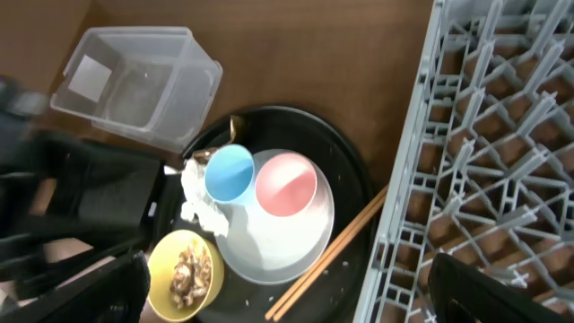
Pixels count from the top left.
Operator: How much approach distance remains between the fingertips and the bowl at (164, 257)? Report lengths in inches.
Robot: About 10.6 in.
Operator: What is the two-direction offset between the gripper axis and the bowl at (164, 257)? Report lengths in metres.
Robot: In the tool frame, pointing the fingers straight at the bowl at (164, 257) calls for a shift of 0.186 m to the left and 0.248 m down.
